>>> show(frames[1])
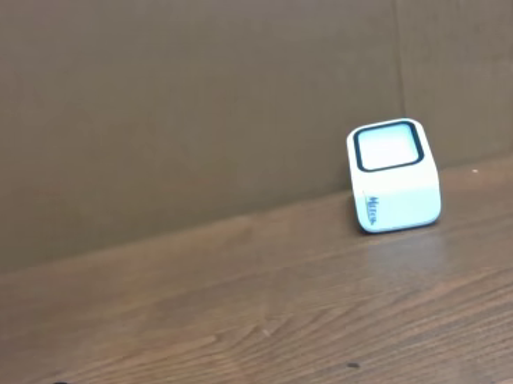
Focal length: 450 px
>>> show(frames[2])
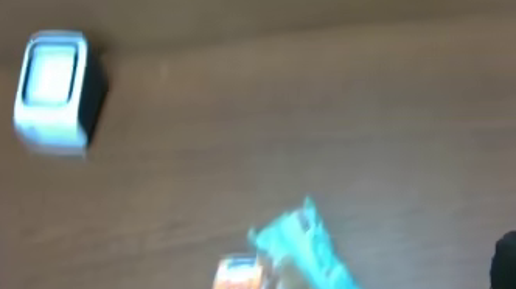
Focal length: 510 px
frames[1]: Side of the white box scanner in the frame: right.
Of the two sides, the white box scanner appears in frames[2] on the left.
